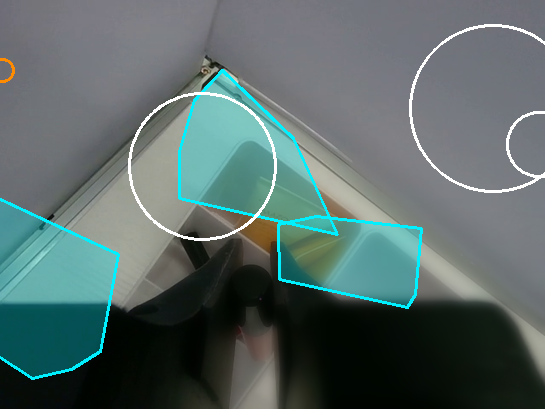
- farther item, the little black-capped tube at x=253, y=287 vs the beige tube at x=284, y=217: the beige tube
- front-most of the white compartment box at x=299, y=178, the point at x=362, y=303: the point at x=362, y=303
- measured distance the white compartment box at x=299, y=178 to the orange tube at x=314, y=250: 47 mm
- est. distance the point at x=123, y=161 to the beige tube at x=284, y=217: 204 mm
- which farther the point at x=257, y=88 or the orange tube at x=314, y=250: the point at x=257, y=88
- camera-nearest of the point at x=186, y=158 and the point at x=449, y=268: the point at x=186, y=158
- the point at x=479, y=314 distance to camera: 33 mm
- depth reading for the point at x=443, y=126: 309 mm
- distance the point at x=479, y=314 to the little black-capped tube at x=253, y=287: 83 mm
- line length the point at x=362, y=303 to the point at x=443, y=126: 326 mm
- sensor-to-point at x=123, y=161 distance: 329 mm
